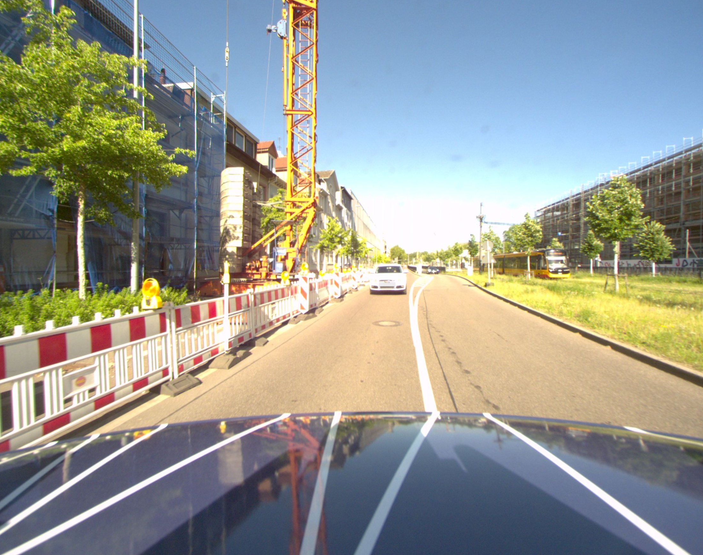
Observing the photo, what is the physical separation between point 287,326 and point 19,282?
7.50 meters

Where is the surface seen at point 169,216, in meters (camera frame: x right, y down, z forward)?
(-8.28, -2.77, 12.71)

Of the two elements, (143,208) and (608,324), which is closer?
(608,324)

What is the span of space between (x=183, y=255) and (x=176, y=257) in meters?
0.47

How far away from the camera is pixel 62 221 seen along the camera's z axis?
26.7 ft

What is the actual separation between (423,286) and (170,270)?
17.0 meters

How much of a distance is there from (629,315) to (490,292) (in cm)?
703

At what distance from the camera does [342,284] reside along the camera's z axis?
47.4ft

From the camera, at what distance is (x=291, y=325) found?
786 centimetres

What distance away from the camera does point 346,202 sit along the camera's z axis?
4991 cm

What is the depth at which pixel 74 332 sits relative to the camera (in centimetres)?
512

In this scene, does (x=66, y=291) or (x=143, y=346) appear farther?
(x=66, y=291)

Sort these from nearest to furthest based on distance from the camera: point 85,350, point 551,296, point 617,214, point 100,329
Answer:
1. point 85,350
2. point 100,329
3. point 551,296
4. point 617,214

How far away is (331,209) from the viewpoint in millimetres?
42494

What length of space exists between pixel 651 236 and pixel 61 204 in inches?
1766

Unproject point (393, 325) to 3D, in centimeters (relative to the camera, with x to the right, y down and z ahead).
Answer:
(118, 134, 838)

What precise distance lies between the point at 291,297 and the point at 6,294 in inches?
249

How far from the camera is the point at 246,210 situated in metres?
10.6

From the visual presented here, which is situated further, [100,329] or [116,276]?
[116,276]

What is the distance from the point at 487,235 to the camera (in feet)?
112

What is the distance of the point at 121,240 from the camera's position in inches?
348

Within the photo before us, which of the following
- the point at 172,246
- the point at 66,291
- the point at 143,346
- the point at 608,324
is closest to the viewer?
the point at 143,346

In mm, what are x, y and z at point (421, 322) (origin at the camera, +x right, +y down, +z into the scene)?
(2020, 1315, 8657)
